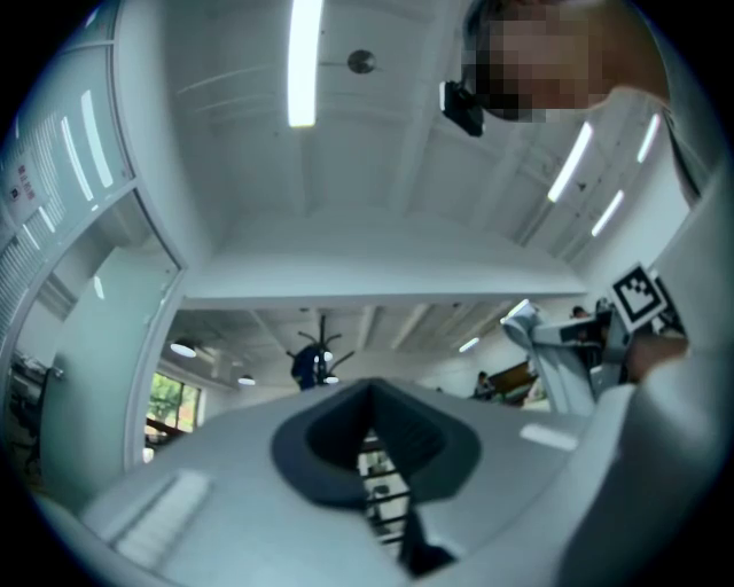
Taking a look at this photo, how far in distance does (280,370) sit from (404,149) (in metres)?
6.673

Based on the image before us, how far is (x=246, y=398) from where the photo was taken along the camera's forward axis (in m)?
4.502

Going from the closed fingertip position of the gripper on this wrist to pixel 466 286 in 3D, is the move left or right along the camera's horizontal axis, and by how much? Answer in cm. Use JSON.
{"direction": "right", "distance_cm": 115.3}

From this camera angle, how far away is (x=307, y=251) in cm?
190.7

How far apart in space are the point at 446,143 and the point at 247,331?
614.0 cm

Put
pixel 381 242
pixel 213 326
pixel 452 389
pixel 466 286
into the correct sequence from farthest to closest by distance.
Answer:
1. pixel 452 389
2. pixel 213 326
3. pixel 381 242
4. pixel 466 286

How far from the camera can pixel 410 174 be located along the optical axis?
204.4cm

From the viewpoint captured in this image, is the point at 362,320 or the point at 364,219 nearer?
the point at 364,219

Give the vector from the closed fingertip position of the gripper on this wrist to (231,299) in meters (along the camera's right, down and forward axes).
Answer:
(-1.288, 0.005, 1.260)

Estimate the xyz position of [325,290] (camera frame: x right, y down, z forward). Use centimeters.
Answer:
(-39.4, -2.7, 156.0)

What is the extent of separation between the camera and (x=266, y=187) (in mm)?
1913

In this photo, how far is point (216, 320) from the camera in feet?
12.349

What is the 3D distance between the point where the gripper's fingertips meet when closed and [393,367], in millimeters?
6761

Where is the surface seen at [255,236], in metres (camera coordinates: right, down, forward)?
(-1.468, -0.742, 1.958)

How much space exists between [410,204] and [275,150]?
2039 millimetres

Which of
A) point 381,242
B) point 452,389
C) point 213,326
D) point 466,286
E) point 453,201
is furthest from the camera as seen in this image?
point 452,389

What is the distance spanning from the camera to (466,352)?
252.99 inches

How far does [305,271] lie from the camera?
1.712 metres

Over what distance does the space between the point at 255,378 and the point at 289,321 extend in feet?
9.244

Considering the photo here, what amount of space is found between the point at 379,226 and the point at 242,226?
1954 millimetres

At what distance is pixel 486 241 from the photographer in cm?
269.9

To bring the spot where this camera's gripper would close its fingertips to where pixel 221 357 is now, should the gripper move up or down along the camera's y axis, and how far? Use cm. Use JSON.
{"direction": "down", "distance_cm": 160.7}

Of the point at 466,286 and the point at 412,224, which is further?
the point at 412,224

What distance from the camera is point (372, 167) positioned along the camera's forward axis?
203.3 cm

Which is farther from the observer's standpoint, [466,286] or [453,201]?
[453,201]

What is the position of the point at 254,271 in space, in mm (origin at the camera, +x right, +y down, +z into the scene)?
(-1206, -238, 1629)

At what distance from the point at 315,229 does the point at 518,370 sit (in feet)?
19.567
